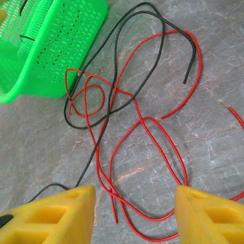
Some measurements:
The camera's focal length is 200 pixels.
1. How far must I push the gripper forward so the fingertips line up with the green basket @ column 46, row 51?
22.8 cm
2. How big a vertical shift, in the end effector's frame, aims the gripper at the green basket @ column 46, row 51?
3.8 cm up
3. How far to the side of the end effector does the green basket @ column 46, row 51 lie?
12.6 cm to the left
